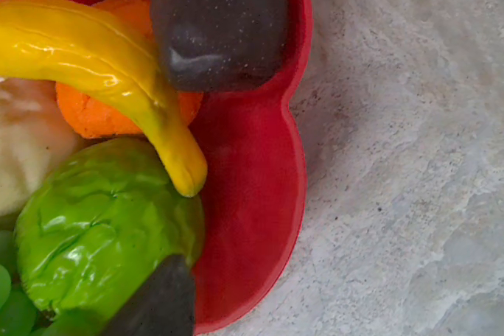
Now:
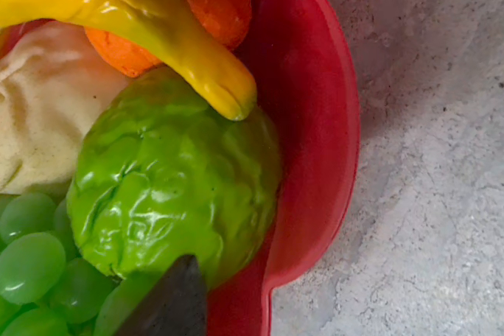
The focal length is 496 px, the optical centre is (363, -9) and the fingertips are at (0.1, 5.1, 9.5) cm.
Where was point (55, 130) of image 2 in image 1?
[7, 171]
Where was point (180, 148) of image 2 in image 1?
[145, 211]
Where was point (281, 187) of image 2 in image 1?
[202, 256]
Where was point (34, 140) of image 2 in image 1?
out of view
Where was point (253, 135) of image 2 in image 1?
[192, 211]
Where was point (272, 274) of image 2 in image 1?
[200, 323]
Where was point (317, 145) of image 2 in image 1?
[237, 228]
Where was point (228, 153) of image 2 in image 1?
[177, 222]
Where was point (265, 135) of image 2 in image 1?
[199, 212]
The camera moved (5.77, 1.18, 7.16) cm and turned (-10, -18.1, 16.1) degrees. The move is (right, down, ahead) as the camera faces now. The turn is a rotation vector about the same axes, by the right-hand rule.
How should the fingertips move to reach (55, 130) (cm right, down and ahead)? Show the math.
Same point in image 1: (7, 171)
Lens distortion: small
Corrected for the turn = (7, 171) rotated by (10, 18.1, -16.1) degrees = (255, 116)
Disparity in x = 255 - 55 = 200 px
Pixels from centre = 255 - 363 = -108 px
Depth = (focal length × move right - pixels from centre × move ahead) / disparity = (496 × 5.77 - (-108) × 7.16) / 200 = (2861.92 - (-773.28)) / 200 = 3635.2 / 200 = 18.2 cm
Right of the camera ≈ -11.3 cm
Down from the camera ≈ 4.7 cm
Offset = (right, down, depth) - fingertips = (-11.3, 4.7, 18.2) - (0.1, 5.1, 9.5) = (-11.4, -0.4, 8.7) cm
Between the fingers? no
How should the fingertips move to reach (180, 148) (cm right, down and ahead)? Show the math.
Same point in image 1: (145, 211)
Lens distortion: small
Corrected for the turn = (145, 211) rotated by (10, 18.1, -16.1) degrees = (368, 128)
Disparity in x = 368 - 180 = 188 px
Pixels from centre = 368 - 363 = 5 px
Depth = (focal length × move right - pixels from centre × move ahead) / disparity = (496 × 5.77 - 5 × 7.16) / 188 = (2861.92 - 35.8) / 188 = 2826.12 / 188 = 15.0 cm
Right of the camera ≈ -5.5 cm
Down from the camera ≈ 4.4 cm
Offset = (right, down, depth) - fingertips = (-5.5, 4.4, 15.0) - (0.1, 5.1, 9.5) = (-5.6, -0.7, 5.5) cm
Between the fingers? no
